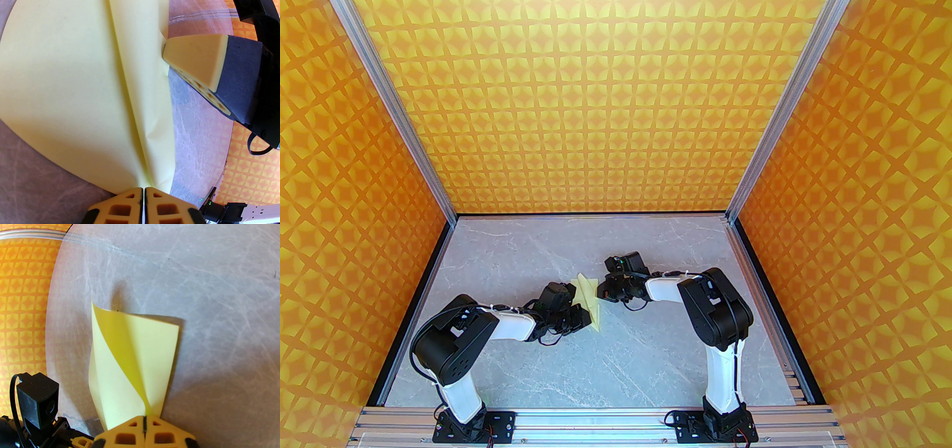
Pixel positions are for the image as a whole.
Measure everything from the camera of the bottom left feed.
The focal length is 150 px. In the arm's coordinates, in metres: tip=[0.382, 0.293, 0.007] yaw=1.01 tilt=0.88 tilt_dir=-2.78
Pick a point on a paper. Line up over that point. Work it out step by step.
Paper: at (140, 359)
Going straight down, the gripper lands at: (149, 415)
Offset right in the image ≈ -0.003 m
Offset up in the image ≈ 0.040 m
Image right, in the arm's axes = (cos(yaw), sin(yaw)) = (cos(1.01), sin(1.01)) = (0.532, 0.847)
Image up, in the arm's axes = (-sin(yaw), cos(yaw)) = (-0.847, 0.532)
Move = offset right × image right + offset up × image up = -0.003 × (0.532, 0.847) + 0.040 × (-0.847, 0.532) = (-0.035, 0.019) m
Target = tip + move = (0.382, 0.293) + (-0.035, 0.019) = (0.347, 0.312) m
Distance to move = √((-0.035)² + 0.019²) = 0.040 m
Already lined up (within 0.02 m)? 0.040 ≥ 0.02, so no
